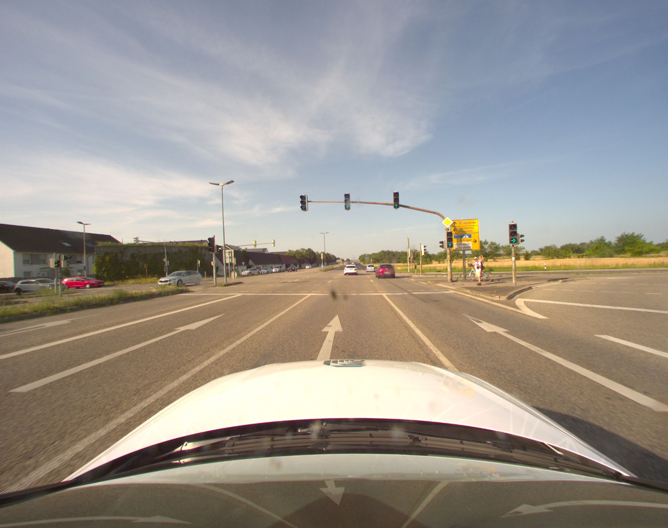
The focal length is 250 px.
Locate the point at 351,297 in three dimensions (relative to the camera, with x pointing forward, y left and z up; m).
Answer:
(11.95, -0.85, -1.57)

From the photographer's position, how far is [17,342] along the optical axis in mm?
5501

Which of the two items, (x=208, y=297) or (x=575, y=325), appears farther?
(x=208, y=297)

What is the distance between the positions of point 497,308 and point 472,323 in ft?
8.86

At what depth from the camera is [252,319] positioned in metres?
7.47

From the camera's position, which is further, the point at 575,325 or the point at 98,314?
the point at 98,314

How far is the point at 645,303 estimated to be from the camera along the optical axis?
8.79 metres

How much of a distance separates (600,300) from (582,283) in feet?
29.0

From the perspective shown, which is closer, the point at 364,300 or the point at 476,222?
the point at 364,300

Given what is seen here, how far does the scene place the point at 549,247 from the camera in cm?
6854

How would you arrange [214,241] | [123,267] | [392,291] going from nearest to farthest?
[392,291] < [214,241] < [123,267]

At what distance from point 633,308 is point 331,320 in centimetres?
987

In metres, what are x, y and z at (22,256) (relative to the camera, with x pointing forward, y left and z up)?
(39.77, 47.06, 1.20)

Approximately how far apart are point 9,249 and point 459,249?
60.6 metres

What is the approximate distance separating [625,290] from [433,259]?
66594 mm

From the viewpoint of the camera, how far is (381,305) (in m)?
9.58

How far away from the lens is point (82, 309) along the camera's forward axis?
957 cm

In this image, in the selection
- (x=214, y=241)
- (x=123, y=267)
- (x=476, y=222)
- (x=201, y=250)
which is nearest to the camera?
(x=476, y=222)

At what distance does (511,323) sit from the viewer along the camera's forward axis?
6.38m

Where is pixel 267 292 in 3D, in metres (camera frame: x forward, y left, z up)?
(15.05, 3.88, -1.63)

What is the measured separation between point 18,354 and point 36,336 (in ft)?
5.50

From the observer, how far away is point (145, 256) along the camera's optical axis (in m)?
46.3

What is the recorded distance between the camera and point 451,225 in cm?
1656
